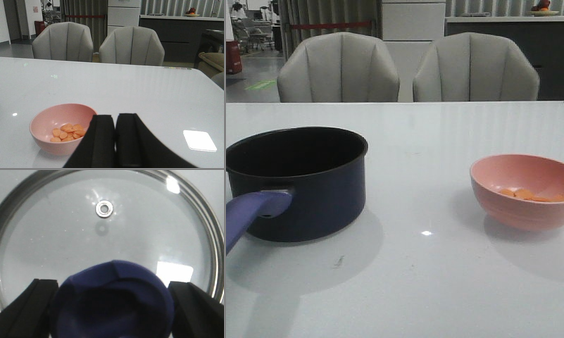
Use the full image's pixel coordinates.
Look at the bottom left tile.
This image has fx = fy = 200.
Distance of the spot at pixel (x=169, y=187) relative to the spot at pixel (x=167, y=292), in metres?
I'd say 0.091 metres.
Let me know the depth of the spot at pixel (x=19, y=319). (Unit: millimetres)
About 79 millimetres from the camera.
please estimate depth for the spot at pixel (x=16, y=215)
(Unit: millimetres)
It's roughly 147 millimetres from the lens.
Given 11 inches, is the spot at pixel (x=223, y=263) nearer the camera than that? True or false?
True
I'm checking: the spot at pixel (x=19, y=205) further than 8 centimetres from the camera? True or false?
True
